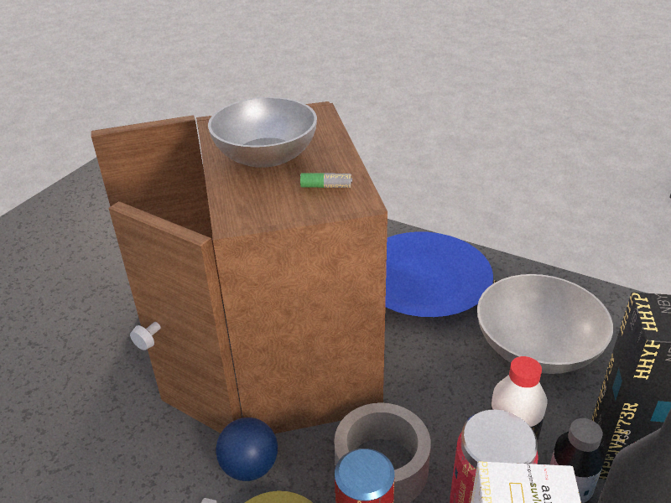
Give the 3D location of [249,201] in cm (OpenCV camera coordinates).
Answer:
(-8.4, -4.9, 66.8)

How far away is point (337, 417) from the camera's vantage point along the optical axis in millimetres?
807

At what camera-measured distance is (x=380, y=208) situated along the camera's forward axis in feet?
2.141

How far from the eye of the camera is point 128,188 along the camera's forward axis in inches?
33.00

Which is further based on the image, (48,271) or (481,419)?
(48,271)

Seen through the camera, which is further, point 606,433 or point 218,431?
point 218,431

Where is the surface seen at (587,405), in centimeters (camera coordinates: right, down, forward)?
(30.2, 18.4, 82.0)

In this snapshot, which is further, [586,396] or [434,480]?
[586,396]

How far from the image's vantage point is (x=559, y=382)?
2.786 ft

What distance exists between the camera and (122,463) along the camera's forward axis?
2.537ft

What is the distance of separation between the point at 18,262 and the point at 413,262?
0.616 meters

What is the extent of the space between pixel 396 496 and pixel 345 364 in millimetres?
147

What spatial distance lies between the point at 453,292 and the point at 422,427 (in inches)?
11.13

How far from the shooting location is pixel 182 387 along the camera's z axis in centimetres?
79.0

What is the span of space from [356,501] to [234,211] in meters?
0.286

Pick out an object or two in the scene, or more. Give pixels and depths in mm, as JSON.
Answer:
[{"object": "box", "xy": [637, 376], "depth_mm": 641}, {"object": "bottle", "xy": [581, 454], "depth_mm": 665}, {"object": "jar", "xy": [490, 445], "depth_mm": 638}]

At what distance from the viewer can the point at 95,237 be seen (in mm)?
1120

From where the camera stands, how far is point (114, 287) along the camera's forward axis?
1017 mm
